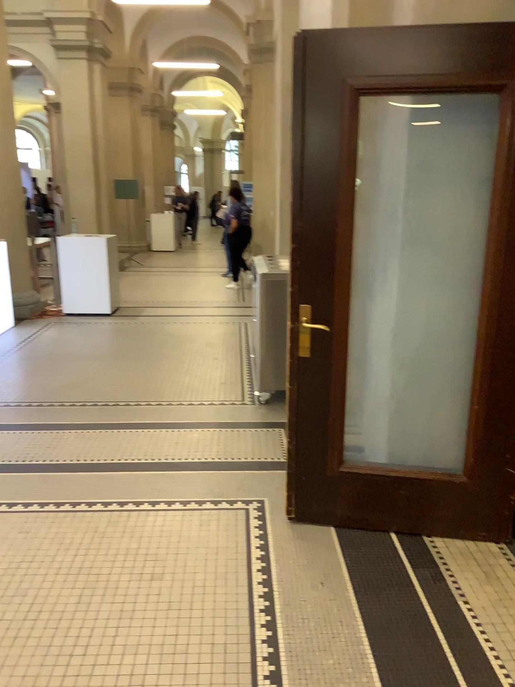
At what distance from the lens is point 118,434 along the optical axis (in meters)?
3.76

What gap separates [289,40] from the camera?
91.0 inches

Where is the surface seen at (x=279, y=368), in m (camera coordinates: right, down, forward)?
(0.14, 0.18, 3.98)

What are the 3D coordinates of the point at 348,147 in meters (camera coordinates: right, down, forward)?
(0.37, -0.79, 2.32)

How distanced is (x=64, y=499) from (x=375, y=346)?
178 cm

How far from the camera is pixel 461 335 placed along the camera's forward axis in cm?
265

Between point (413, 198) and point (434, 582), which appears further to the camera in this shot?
point (413, 198)

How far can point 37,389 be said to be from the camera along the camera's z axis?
458 centimetres

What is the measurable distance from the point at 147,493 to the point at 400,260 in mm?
1763

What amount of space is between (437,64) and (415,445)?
1.71 metres

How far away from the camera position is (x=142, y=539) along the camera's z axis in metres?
2.64

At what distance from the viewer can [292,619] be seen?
2146 millimetres

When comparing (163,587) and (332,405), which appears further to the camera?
(332,405)

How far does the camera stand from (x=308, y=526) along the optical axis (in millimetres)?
2754

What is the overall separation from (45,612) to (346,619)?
115 cm

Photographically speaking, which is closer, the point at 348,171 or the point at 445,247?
the point at 348,171

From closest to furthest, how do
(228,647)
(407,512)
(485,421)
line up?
(228,647) < (485,421) < (407,512)

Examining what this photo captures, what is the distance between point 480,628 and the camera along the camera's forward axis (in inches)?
82.8

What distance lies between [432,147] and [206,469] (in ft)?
6.80

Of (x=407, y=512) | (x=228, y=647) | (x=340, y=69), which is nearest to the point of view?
(x=228, y=647)

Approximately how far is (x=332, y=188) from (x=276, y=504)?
159 centimetres

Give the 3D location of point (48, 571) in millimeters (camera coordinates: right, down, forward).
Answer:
(-885, 968, 2408)

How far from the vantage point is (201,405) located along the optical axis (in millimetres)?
4273
